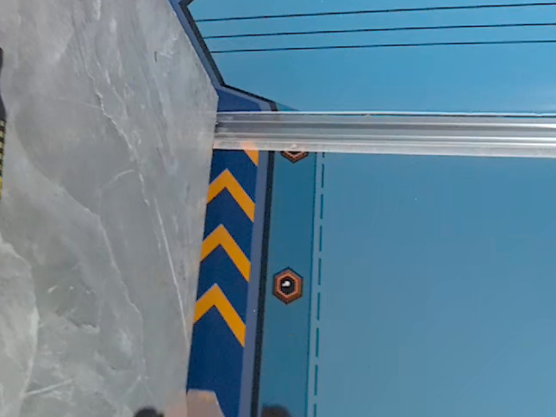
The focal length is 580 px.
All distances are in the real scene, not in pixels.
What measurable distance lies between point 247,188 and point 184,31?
298mm

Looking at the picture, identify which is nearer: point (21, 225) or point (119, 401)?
point (21, 225)

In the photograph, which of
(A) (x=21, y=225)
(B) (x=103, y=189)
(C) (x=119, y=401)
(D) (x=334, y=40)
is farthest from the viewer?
(D) (x=334, y=40)

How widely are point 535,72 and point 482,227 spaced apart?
212mm

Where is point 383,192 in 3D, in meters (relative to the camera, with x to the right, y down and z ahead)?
(0.147, -0.027, 0.873)

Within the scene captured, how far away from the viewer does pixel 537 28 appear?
2.096 ft

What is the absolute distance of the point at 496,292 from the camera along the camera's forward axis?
82.1cm

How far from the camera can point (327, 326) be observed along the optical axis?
0.84m

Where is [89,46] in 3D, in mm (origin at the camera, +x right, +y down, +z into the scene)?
(-151, -120, 435)

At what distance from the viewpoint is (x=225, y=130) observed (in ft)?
2.96

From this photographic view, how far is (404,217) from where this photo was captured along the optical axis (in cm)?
86.0

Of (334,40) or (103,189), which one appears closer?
(103,189)

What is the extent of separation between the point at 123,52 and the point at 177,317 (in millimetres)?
316

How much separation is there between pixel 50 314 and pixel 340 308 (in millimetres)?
501

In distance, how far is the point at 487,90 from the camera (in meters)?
0.78

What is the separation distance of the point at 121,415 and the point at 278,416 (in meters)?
0.49

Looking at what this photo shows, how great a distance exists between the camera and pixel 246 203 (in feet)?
2.95

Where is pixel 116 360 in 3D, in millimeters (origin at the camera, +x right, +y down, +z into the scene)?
(-148, 125, 534)

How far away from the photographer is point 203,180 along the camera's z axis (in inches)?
30.23

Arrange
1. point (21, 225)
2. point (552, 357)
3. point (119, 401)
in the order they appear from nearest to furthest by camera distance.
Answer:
point (21, 225), point (119, 401), point (552, 357)

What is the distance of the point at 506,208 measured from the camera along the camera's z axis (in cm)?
84.2

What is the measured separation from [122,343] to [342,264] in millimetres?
395
